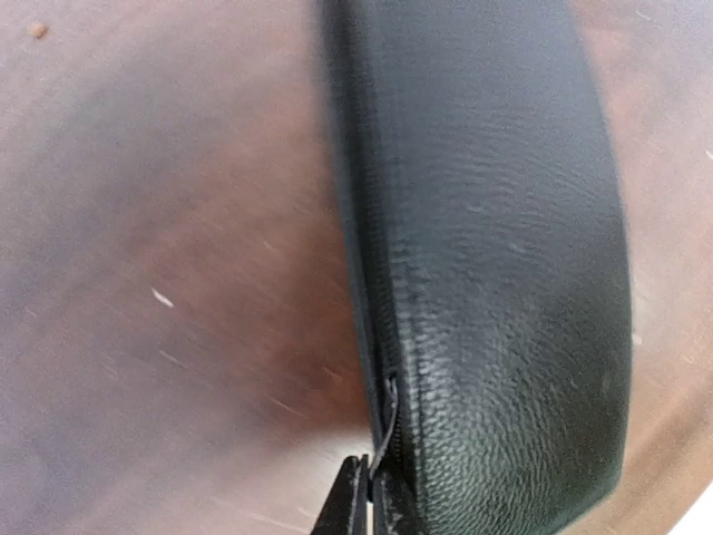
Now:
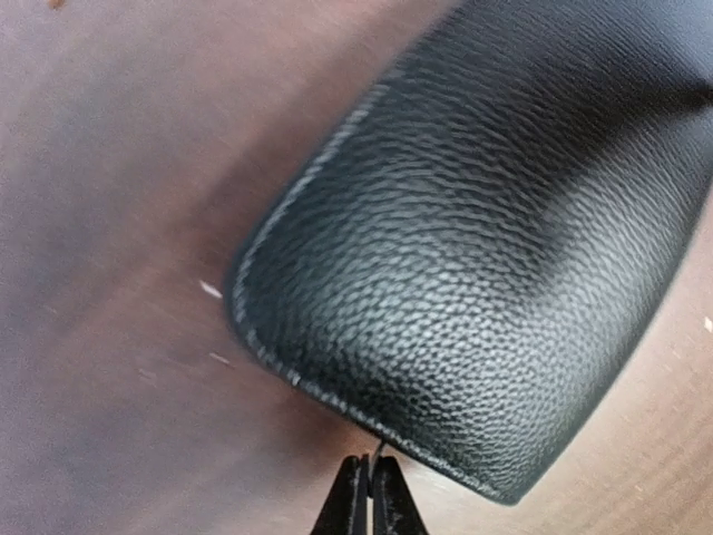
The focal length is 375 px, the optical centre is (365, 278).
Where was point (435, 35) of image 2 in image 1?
moved
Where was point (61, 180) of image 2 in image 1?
[40, 198]
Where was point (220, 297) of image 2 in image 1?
[171, 306]
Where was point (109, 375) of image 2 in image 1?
[79, 369]
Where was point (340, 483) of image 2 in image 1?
on the gripper
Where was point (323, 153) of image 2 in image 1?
moved
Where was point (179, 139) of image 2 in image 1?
[139, 168]
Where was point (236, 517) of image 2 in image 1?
[186, 498]
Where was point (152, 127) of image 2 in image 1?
[116, 156]
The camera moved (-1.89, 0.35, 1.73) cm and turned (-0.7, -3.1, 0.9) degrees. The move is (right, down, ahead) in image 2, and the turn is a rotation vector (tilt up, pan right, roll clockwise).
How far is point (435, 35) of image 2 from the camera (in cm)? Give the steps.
Match in image 1: it moved, so can't triangulate
Estimated depth ≈ 10.3 cm
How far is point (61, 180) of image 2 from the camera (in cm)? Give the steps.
Match in image 1: (40, 198)
Lens distortion: too large to triangulate
Estimated depth ≈ 10.4 cm
